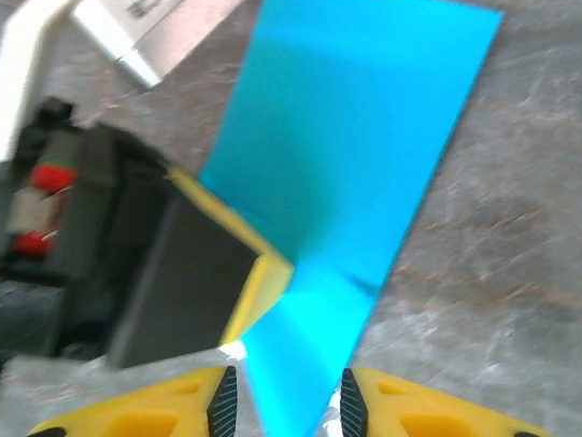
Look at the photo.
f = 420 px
Estimate the distance between the camera and the spot at (24, 276). Answer in cm. Reply in plain English. Answer: That's 8.8 centimetres.
Estimate the distance between the camera and the spot at (249, 70). Answer in cm. Reply in plain English. Answer: That's 18.2 centimetres.
Estimate the distance between the camera and the spot at (490, 83). Answer in cm. Reply in plain English. Answer: That's 14.2 centimetres.
Estimate the distance between the camera and the spot at (391, 168). Answer in cm. Reply in plain English. Answer: That's 15.5 centimetres.
Estimate the distance between the camera and the spot at (336, 8). Answer in cm. Reply in plain English. Answer: That's 16.6 centimetres.
Estimate the distance between the camera and the spot at (455, 432). Answer in cm. Reply in plain English. Answer: That's 6.7 centimetres.
